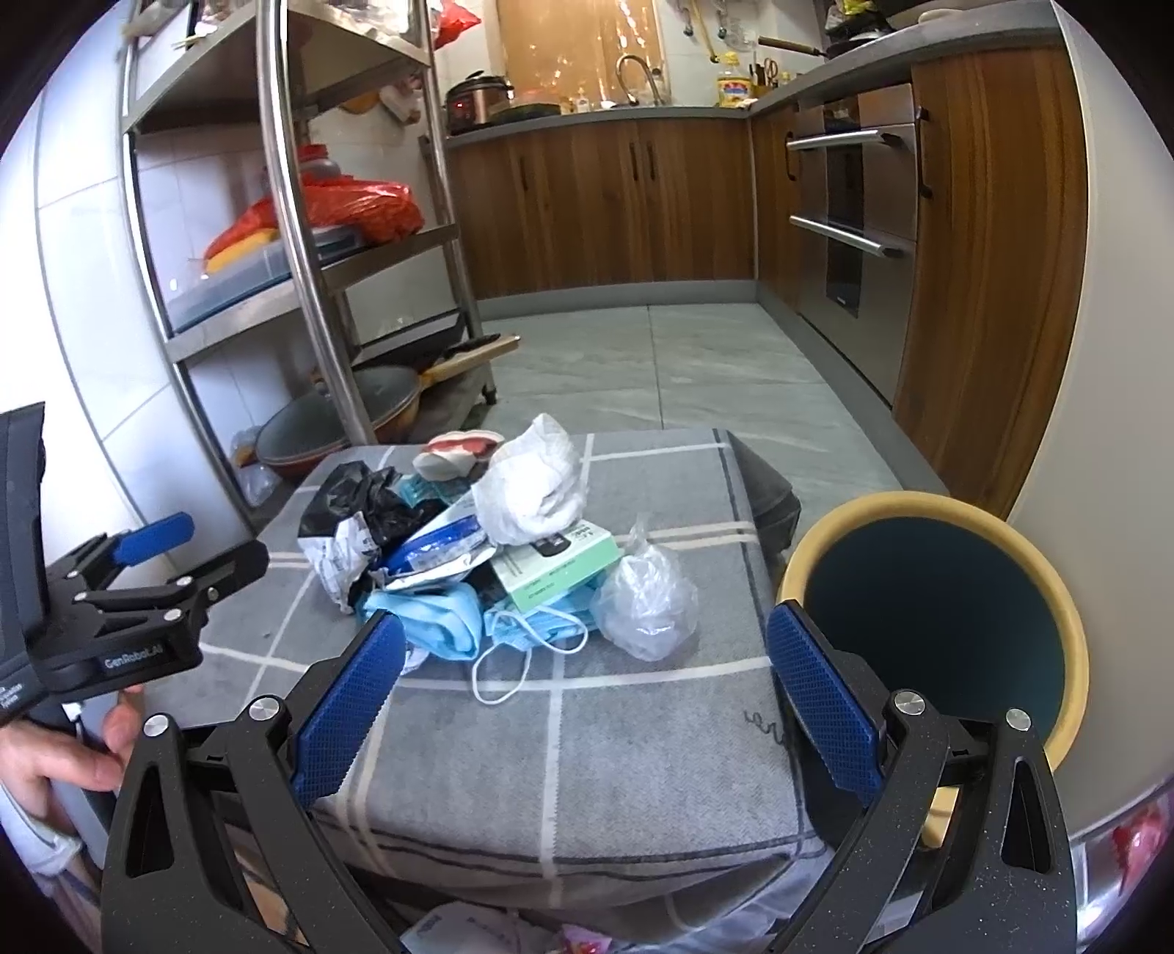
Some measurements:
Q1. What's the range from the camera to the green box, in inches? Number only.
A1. 10.0

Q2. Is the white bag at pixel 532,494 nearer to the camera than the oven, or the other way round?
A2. white bag

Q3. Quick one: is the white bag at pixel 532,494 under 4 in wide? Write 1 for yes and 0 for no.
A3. 1

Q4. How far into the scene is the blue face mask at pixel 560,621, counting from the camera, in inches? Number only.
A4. 10.7

